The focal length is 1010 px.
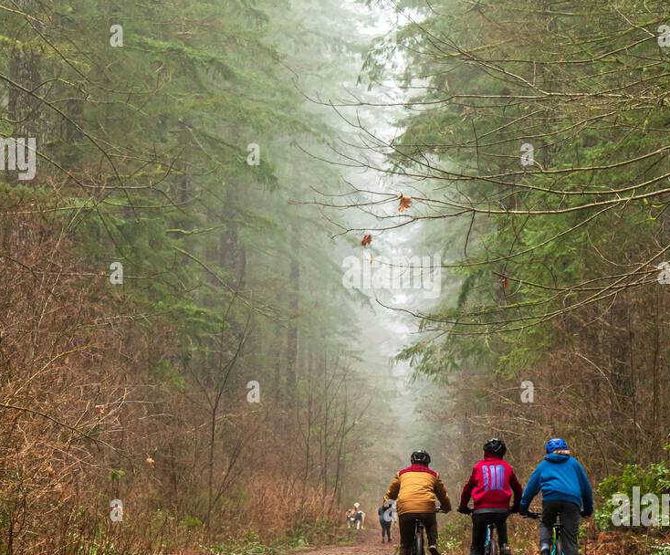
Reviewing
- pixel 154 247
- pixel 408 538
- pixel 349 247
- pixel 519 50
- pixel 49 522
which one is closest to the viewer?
pixel 49 522

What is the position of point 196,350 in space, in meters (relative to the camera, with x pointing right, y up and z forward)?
(-3.56, -1.91, 26.42)

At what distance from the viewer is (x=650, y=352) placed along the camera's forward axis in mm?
15444

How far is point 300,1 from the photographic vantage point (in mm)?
50421

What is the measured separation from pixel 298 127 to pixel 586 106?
17.8m

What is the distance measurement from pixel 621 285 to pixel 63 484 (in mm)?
6348

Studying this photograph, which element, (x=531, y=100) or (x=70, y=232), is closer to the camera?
(x=531, y=100)

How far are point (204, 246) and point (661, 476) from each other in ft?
68.4

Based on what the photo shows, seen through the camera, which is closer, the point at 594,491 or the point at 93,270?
the point at 594,491

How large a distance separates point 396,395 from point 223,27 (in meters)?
50.7

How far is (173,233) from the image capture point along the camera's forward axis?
26794 millimetres

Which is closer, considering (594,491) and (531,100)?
(531,100)

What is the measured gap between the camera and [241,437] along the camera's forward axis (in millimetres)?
22327

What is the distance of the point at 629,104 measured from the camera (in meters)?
11.7

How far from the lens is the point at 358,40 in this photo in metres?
50.2

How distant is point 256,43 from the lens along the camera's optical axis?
28.0 metres

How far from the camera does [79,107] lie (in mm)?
23319

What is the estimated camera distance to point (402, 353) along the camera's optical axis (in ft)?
79.5

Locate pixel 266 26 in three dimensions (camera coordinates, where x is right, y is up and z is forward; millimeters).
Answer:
(-2179, 7987, 32915)

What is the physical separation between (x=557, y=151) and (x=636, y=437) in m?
5.36

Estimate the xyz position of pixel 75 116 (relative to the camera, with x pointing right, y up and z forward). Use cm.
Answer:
(-570, 354, 2287)

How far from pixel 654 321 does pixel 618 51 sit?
5305 mm

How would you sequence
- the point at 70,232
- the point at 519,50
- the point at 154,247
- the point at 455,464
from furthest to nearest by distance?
the point at 455,464
the point at 154,247
the point at 70,232
the point at 519,50
